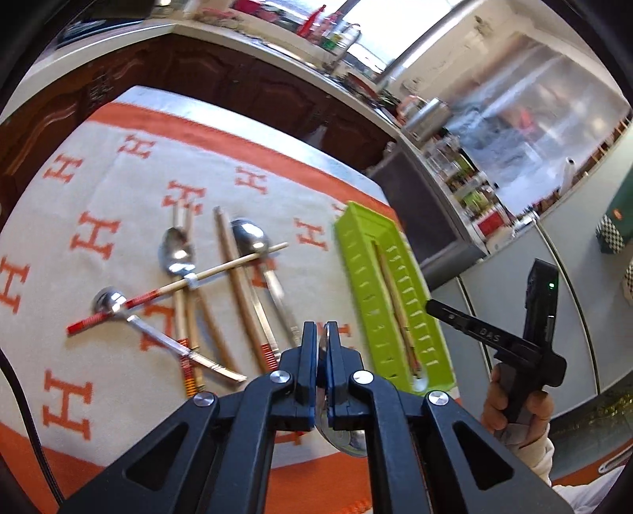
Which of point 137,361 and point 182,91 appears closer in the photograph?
point 137,361

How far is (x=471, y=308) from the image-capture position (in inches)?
25.46

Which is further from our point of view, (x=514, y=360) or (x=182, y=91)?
(x=182, y=91)

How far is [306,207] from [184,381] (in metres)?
0.287

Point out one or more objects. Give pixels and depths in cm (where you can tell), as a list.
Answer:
- orange-lettered cloth [119, 166]: 19.4 cm
- big metal spoon [348, 436]

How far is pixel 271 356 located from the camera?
7.92 inches

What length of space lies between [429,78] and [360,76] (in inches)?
17.99

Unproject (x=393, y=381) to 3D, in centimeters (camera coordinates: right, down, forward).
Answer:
(8.9, 12.8, 24.4)

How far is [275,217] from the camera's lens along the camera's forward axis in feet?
1.002

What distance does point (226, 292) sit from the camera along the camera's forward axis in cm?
21.3

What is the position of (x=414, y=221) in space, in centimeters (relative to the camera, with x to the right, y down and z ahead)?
(38.1, -18.0, 86.4)

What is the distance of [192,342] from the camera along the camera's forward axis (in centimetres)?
16.7

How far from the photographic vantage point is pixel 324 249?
330mm

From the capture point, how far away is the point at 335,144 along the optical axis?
0.992m

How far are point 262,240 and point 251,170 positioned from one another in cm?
14.1

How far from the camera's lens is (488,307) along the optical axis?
0.595 meters

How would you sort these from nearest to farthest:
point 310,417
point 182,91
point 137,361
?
point 310,417, point 137,361, point 182,91

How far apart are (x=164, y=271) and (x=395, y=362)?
0.830 ft
